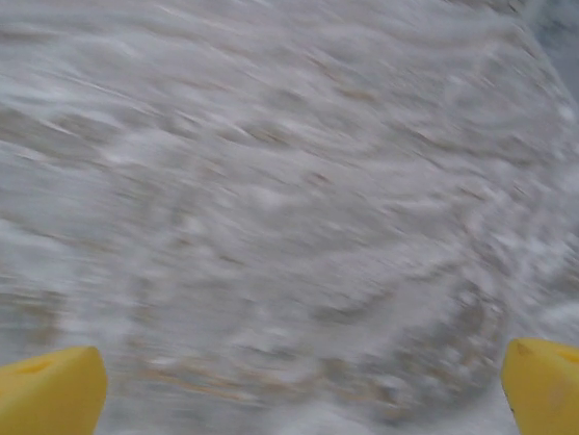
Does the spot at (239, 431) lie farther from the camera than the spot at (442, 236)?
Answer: No
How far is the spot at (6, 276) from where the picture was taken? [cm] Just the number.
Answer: 22.7
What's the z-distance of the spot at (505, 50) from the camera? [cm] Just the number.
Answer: 37.0
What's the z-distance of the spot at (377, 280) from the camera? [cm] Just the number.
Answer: 24.5
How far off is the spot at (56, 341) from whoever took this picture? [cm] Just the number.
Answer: 21.2
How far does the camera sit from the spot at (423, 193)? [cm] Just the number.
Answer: 28.0
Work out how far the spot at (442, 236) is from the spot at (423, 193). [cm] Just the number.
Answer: 3.4
